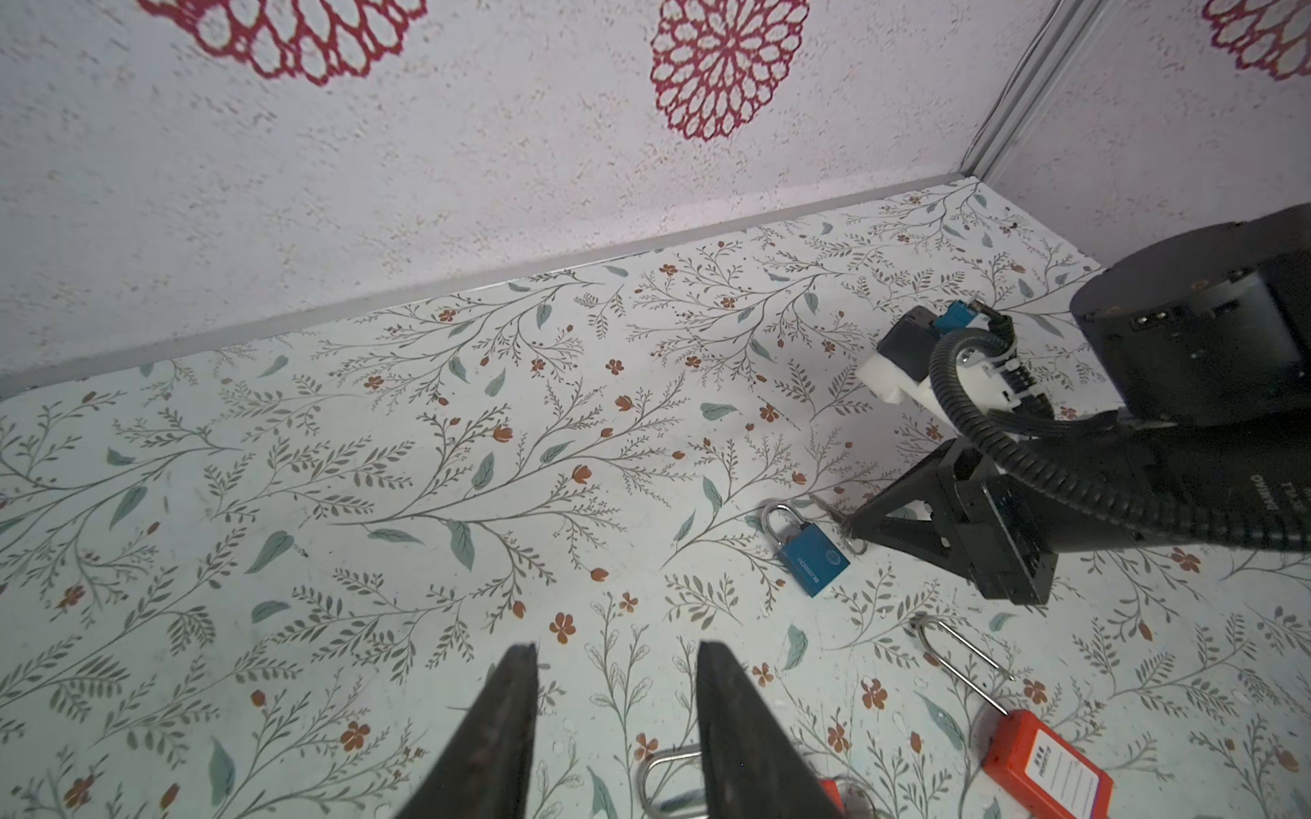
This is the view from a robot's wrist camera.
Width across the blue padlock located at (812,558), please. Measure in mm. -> 37 mm
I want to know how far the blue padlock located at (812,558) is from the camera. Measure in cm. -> 31.7 cm
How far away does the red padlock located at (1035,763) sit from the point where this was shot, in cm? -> 25.2 cm
